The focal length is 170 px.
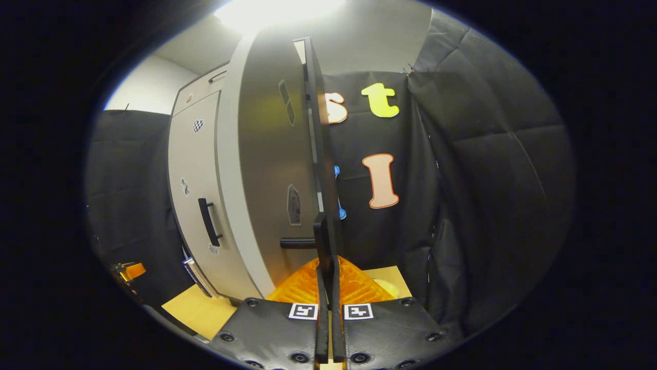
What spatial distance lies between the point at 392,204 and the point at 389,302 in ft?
2.57

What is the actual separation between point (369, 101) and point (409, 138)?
0.31m

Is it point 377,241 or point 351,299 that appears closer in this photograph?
point 351,299

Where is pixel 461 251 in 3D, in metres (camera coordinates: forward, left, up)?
(0.535, -0.616, -0.327)

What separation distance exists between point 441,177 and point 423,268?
0.63 m

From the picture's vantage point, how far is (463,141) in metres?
0.42

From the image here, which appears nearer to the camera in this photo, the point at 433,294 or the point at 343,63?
the point at 433,294

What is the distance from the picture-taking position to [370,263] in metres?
0.83

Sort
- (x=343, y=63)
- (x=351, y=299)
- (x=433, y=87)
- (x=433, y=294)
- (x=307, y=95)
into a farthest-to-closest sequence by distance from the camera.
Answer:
(x=343, y=63) > (x=433, y=294) > (x=433, y=87) > (x=307, y=95) > (x=351, y=299)

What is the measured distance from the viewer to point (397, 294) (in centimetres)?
51.3

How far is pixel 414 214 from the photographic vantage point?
783 millimetres

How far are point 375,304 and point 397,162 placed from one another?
804 millimetres

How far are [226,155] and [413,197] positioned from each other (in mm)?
852

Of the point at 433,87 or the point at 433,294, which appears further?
the point at 433,294

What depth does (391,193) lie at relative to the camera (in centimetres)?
78.6

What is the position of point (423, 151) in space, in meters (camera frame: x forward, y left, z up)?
(0.723, -0.481, 0.219)

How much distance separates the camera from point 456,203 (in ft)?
1.86

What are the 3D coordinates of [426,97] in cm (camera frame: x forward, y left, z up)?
(57.9, -47.2, 50.0)

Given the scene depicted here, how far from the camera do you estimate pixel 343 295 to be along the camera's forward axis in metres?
0.08

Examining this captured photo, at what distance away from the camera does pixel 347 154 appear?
77.9cm

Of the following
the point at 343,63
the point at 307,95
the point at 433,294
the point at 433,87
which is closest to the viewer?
the point at 307,95

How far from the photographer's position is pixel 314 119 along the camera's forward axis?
11.41 inches

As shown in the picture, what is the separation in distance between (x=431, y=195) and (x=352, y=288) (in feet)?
2.67
